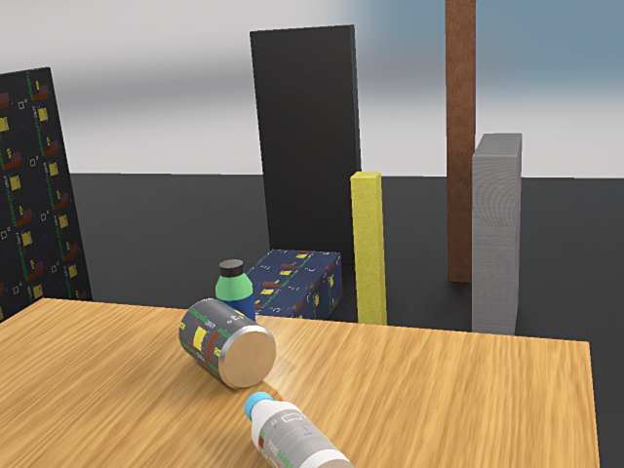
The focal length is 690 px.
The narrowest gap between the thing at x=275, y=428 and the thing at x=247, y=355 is 7 cm.
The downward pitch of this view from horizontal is 18°.
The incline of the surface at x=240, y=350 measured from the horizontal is 90°.
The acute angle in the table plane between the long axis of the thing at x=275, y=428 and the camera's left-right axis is 62°.
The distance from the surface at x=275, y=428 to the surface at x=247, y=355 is 16 cm.
